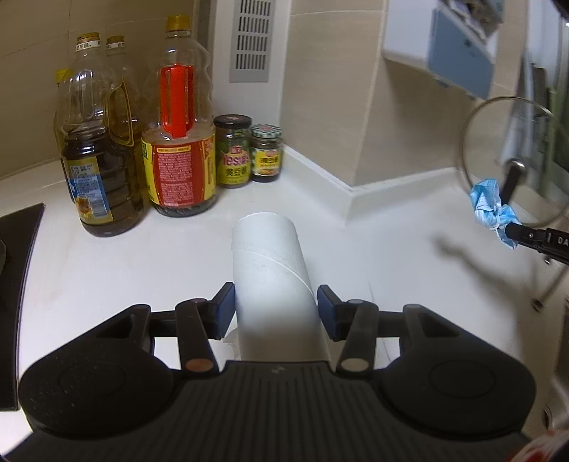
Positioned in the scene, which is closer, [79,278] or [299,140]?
[79,278]

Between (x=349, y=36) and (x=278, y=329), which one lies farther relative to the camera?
(x=349, y=36)

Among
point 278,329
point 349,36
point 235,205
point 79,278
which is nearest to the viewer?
point 278,329

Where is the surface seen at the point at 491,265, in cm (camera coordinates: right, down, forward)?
(39.3, 7.5, 36.6)

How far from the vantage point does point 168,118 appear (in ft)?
1.002

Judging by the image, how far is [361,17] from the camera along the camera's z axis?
0.274 metres

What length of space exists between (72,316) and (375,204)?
0.477m

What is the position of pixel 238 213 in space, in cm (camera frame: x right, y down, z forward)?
(-6.2, -1.8, 42.0)

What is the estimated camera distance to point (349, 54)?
1.054ft

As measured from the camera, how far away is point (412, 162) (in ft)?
1.516

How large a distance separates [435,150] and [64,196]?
2.580 feet

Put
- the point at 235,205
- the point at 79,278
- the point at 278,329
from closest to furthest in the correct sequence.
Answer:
1. the point at 278,329
2. the point at 79,278
3. the point at 235,205

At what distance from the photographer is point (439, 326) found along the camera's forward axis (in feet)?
0.244

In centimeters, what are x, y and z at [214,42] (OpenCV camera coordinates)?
(-10.8, -31.4, 37.0)

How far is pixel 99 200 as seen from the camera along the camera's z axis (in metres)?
0.298

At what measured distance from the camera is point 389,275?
13.14 inches

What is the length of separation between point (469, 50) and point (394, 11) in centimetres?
14.4

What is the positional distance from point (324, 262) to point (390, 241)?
0.131 m

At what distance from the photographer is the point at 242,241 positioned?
170 millimetres

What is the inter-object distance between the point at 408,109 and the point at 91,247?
1.758 feet

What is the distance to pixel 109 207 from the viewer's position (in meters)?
0.312

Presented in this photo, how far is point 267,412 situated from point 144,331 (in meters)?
0.052
